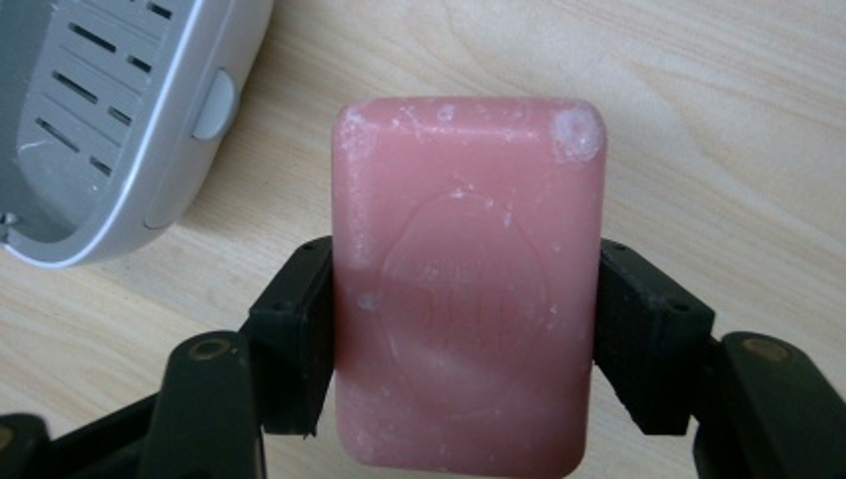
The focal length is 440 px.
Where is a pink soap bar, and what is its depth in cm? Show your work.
Pixel: (465, 278)
Edge pixels: (336, 288), (595, 288)
Apparent size = 595 - 336 = 259 px
True size ≈ 4.9 cm
Distance from the camera = focal length * true size / apparent size = 440 * 4.9 / 259 = 8.3 cm
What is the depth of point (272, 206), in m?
0.164
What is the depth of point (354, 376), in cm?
8.5
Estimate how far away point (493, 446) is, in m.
0.084
